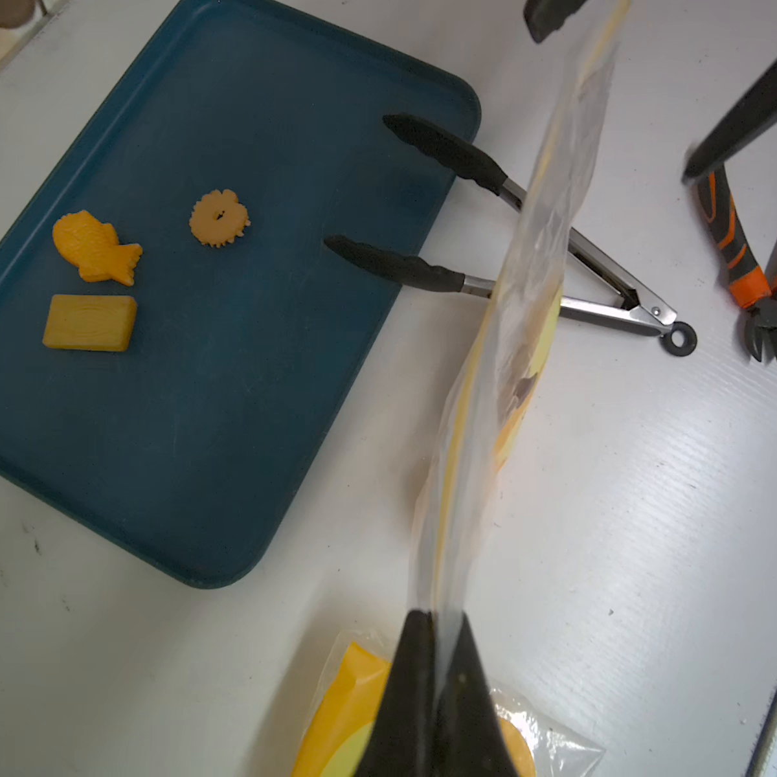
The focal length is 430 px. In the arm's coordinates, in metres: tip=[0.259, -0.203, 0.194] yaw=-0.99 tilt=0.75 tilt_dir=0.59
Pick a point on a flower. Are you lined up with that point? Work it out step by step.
Flower: at (220, 217)
Spot straight below the gripper: (441, 561)
Error right in the picture ≈ -0.157 m
Error up in the picture ≈ 0.218 m
Picture right, in the arm's axes = (cos(yaw), sin(yaw)) = (cos(-0.99), sin(-0.99)) = (0.549, -0.836)
Picture up, in the arm's axes = (-sin(yaw), cos(yaw)) = (0.836, 0.549)
Move = error right × picture right + error up × picture up = -0.157 × (0.549, -0.836) + 0.218 × (0.836, 0.549) = (0.096, 0.251) m
Target = tip + move = (0.259, -0.203) + (0.096, 0.251) = (0.355, 0.048) m
Length of the move = √(0.096² + 0.251²) = 0.269 m
Lined up (within 0.02 m)? 0.269 ≥ 0.02, so no
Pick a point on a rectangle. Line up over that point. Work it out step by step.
Rectangle: at (90, 324)
Spot straight below the gripper: (441, 561)
Error right in the picture ≈ -0.235 m
Error up in the picture ≈ 0.141 m
Picture right, in the arm's axes = (cos(yaw), sin(yaw)) = (cos(-0.99), sin(-0.99)) = (0.549, -0.836)
Picture up, in the arm's axes = (-sin(yaw), cos(yaw)) = (0.836, 0.549)
Move = error right × picture right + error up × picture up = -0.235 × (0.549, -0.836) + 0.141 × (0.836, 0.549) = (-0.011, 0.274) m
Target = tip + move = (0.259, -0.203) + (-0.011, 0.274) = (0.248, 0.071) m
Length of the move = √((-0.011)² + 0.274²) = 0.274 m
Lined up before the move (within 0.02 m)? 0.274 ≥ 0.02, so no
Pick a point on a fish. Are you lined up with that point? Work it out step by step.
Fish: at (95, 247)
Spot straight below the gripper: (441, 561)
Error right in the picture ≈ -0.238 m
Error up in the picture ≈ 0.193 m
Picture right, in the arm's axes = (cos(yaw), sin(yaw)) = (cos(-0.99), sin(-0.99)) = (0.549, -0.836)
Picture up, in the arm's axes = (-sin(yaw), cos(yaw)) = (0.836, 0.549)
Move = error right × picture right + error up × picture up = -0.238 × (0.549, -0.836) + 0.193 × (0.836, 0.549) = (0.031, 0.305) m
Target = tip + move = (0.259, -0.203) + (0.031, 0.305) = (0.290, 0.102) m
Length of the move = √(0.031² + 0.305²) = 0.307 m
Lined up (within 0.02 m)? 0.307 ≥ 0.02, so no
